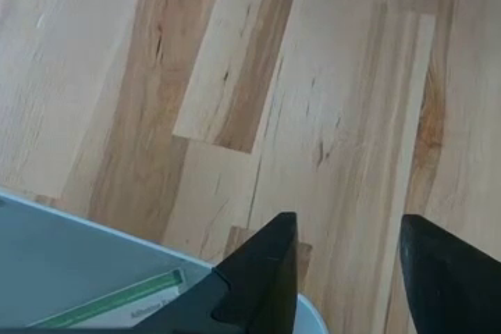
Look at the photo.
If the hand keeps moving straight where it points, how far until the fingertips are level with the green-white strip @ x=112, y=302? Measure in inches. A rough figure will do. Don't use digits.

three inches

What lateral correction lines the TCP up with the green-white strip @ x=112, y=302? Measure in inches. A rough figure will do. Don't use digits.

four inches left

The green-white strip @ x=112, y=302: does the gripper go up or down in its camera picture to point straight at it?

down

